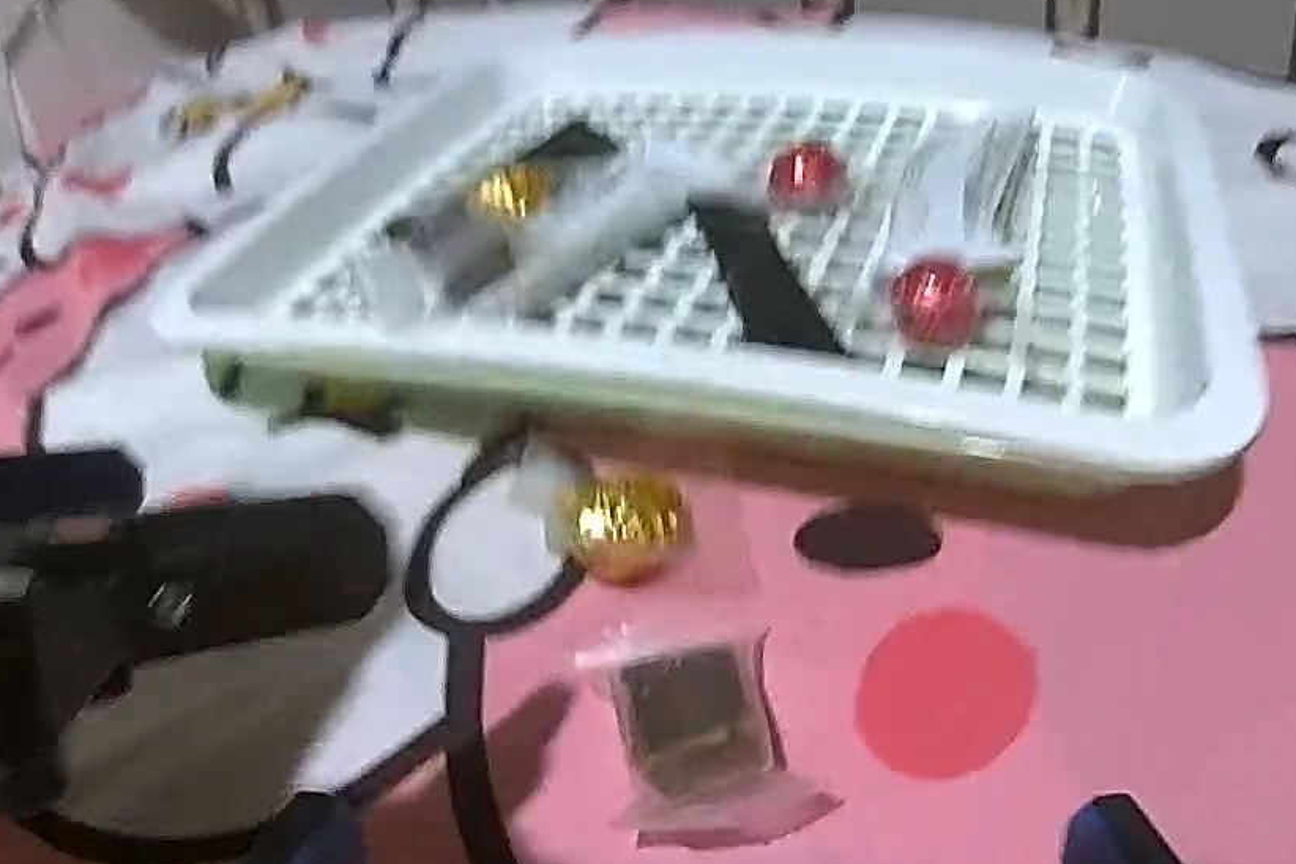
Query: Not the length, the width: how wide is the gold candy seen at (621, 527) in centimeters?
Result: 3.1 centimeters.
Query: Can you estimate how far the red candy seen at (937, 306) is from the white perforated tray seen at (1112, 363) in centimeters?
Result: 5.0 centimeters.
Query: What depth would a depth sensor at the camera report for the red candy seen at (937, 306) in centimeters?
Result: 23.4 centimeters.
Query: Find the depth of the gold candy seen at (621, 527). Answer in centimeters.
Result: 20.7 centimeters.
